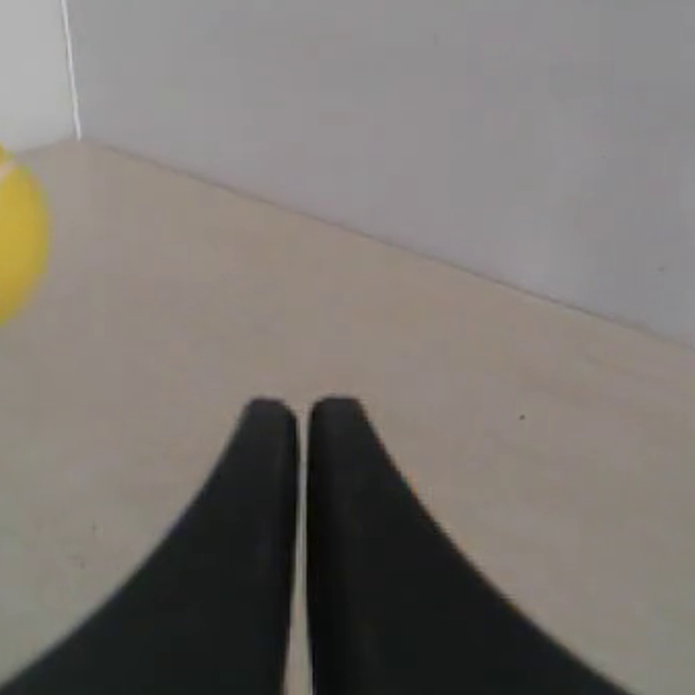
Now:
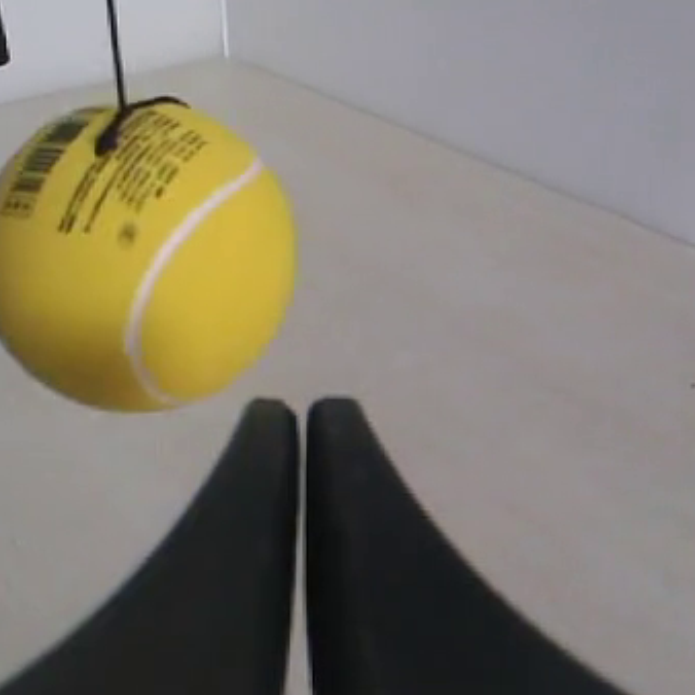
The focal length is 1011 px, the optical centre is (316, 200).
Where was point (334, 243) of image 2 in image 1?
[188, 309]
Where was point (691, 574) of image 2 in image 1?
[522, 582]
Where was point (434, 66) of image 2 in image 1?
[279, 137]
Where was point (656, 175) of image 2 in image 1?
[484, 226]
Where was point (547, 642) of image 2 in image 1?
on the gripper
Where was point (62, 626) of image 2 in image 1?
out of view
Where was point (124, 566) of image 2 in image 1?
out of view
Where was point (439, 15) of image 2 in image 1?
[279, 88]
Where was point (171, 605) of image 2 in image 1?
on the gripper
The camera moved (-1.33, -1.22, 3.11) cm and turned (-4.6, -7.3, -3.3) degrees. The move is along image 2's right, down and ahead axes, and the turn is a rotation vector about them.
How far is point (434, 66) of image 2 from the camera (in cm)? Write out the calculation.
Same point in image 1: (279, 137)
Lens distortion: small
With the camera's turn undone = (279, 137) rotated by (4.6, 7.3, 3.3) degrees = (414, 56)
Shift in x = 414 - 434 = -20 px
Pixels from centre = 414 - 316 = 98 px
Depth = (focal length × move right - pixels from centre × move ahead) / shift = (1011 × (-1.33) - 98 × 3.11) / (-20) = (-1344.63 - 304.78) / (-20) = -1649.41 / (-20) = 82.5 cm
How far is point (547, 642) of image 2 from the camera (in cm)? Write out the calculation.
Same point in image 1: it moves with the camera, so can't triangulate
Estimated depth ≈ 6.9 cm
